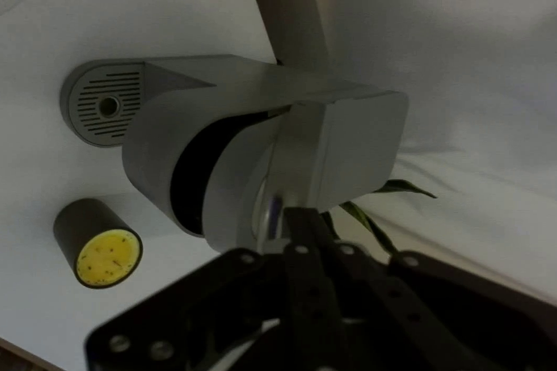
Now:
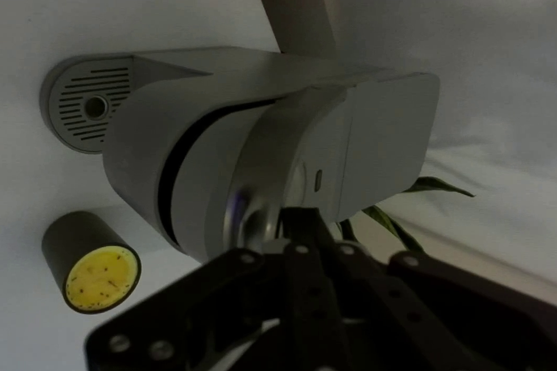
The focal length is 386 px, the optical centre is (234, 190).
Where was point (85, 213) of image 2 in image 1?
[93, 200]
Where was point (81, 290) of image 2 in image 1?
[89, 268]
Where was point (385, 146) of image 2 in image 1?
[359, 152]
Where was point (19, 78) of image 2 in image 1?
[43, 78]
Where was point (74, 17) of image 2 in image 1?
[93, 25]
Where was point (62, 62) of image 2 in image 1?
[81, 65]
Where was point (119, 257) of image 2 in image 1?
[124, 239]
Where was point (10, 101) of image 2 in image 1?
[34, 98]
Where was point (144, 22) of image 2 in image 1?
[154, 31]
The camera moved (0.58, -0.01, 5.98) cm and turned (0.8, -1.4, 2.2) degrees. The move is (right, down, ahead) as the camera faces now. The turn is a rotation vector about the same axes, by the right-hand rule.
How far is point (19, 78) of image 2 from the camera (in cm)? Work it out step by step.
In image 1: (43, 78)
Lens distortion: small
Corrected for the turn = (43, 78) rotated by (-0.8, 1.4, -2.2) degrees = (51, 92)
Disparity in x = 51 - 19 = 32 px
Pixels from centre = 51 - 234 = -183 px
Depth = (focal length * move right - pixels from centre * move ahead) / disparity = (386 * 0.58 - (-183) * 5.98) / 32 = (223.88 - (-1094.34)) / 32 = 1318.22 / 32 = 41.2 cm
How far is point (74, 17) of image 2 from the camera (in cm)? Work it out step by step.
In image 1: (93, 25)
Lens distortion: small
Corrected for the turn = (93, 25) rotated by (-0.8, 1.4, -2.2) degrees = (98, 38)
Disparity in x = 98 - 74 = 24 px
Pixels from centre = 98 - 234 = -136 px
Depth = (focal length * move right - pixels from centre * move ahead) / disparity = (386 * 0.58 - (-136) * 5.98) / 24 = (223.88 - (-813.28)) / 24 = 1037.16 / 24 = 43.2 cm
